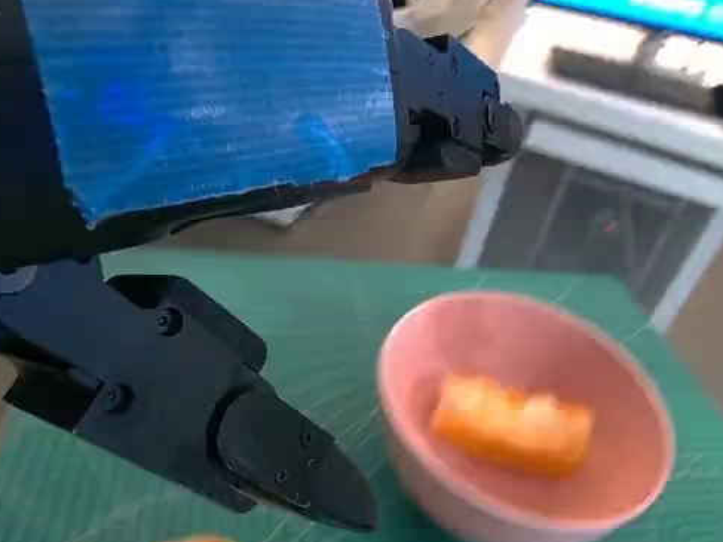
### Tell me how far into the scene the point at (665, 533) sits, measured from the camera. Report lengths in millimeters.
Along the camera's viewing axis, the point at (665, 533) is 405 millimeters out.

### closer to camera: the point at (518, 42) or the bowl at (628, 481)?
Of the point at (518, 42) and the bowl at (628, 481), the one in front from the camera's view is the bowl at (628, 481).

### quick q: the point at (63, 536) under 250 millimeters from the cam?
nope

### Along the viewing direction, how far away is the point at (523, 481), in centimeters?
Measured from the camera, the point at (523, 481) is 39.7 centimeters away.

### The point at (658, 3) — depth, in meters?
Looking through the camera, the point at (658, 3) is about 1.103 meters away.

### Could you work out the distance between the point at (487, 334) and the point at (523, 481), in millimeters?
A straight line from the point at (487, 334) to the point at (523, 481) would be 113 millimeters long.

